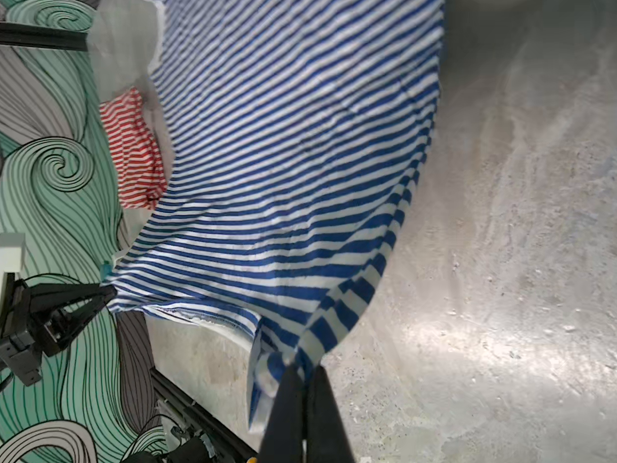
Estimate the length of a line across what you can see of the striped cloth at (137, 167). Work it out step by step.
Real span ≈ 18.8 cm
Endpoints: (121, 94), (146, 208)
Span in pixels = √((146 - 121)² + (208 - 94)²) = 117 px
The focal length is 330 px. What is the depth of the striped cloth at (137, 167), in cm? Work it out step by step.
Distance from the camera = focal length · real span / span in pixels = 330 · 18.8 / 117 = 53.0 cm
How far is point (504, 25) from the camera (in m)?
0.167
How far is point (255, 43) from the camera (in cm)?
28.3
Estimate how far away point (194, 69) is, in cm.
36.0
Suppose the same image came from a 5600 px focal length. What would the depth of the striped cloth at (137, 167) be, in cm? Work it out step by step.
Distance from the camera = focal length · real span / span in pixels = 5600 · 18.8 / 117 = 899.8 cm
